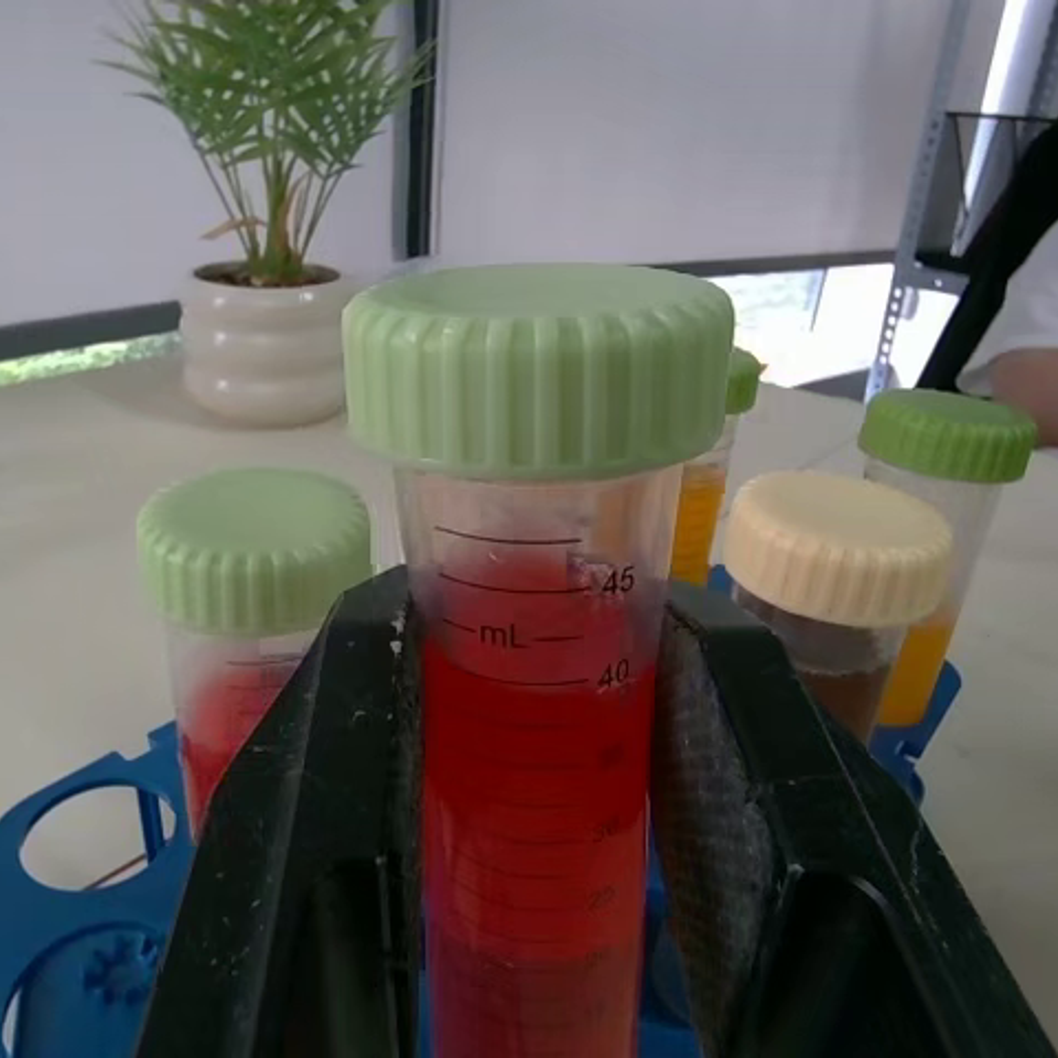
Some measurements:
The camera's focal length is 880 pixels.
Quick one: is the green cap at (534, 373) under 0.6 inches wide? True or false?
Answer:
false
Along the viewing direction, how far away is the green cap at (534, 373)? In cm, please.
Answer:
The camera is 6.2 centimetres from the green cap at (534, 373).
